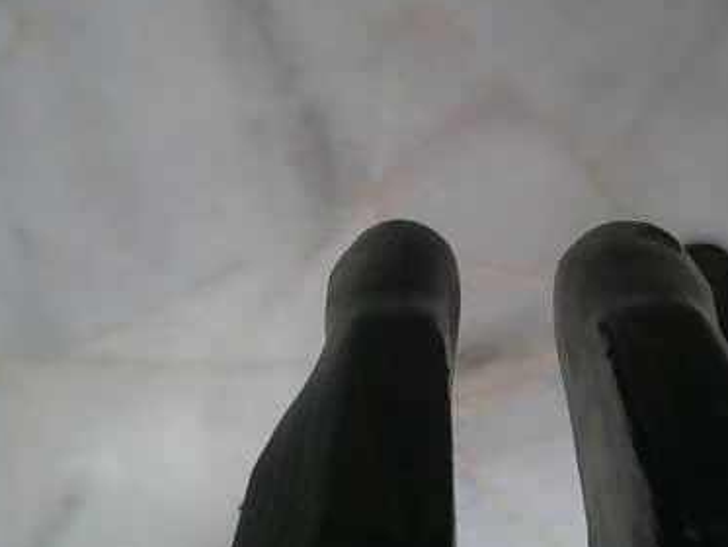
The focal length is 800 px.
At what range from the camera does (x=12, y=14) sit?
0.643 meters

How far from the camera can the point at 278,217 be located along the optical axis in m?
0.622

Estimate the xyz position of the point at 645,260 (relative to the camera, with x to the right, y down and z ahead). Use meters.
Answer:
(0.031, -0.001, 0.086)

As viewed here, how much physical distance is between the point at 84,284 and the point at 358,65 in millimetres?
277

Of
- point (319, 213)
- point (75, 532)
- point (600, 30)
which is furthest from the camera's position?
point (75, 532)

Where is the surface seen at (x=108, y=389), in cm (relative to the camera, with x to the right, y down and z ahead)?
(-20.1, 9.1, 66.4)

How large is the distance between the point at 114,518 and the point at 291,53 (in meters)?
0.394

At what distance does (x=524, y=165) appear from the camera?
58.1cm

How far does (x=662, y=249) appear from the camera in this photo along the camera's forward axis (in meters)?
0.089

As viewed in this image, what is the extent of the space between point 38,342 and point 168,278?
122mm

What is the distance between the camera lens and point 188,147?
629mm

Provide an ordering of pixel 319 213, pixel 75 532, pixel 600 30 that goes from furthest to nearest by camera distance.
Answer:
pixel 75 532 → pixel 319 213 → pixel 600 30

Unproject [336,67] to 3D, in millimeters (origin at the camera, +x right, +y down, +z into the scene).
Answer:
(-20, -156, 600)

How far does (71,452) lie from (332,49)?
382 mm

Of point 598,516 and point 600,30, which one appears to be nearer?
point 598,516

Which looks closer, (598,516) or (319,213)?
(598,516)

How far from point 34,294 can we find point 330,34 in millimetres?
314

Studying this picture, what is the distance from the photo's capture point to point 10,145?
0.657m

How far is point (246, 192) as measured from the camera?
0.625 metres

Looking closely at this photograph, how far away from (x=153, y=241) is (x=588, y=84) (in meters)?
0.355

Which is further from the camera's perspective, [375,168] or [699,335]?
[375,168]

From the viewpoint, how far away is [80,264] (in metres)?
0.658

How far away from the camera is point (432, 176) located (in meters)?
0.596
